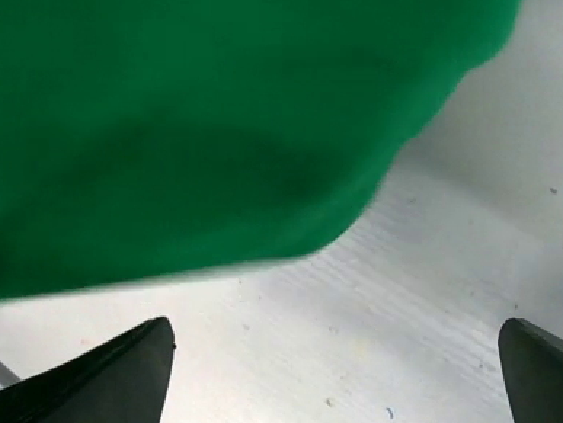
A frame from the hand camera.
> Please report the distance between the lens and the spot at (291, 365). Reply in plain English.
Estimated at 11.0 inches.
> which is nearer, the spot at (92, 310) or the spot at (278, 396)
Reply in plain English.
The spot at (278, 396) is nearer.
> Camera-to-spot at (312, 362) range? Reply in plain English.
Around 10.8 inches.
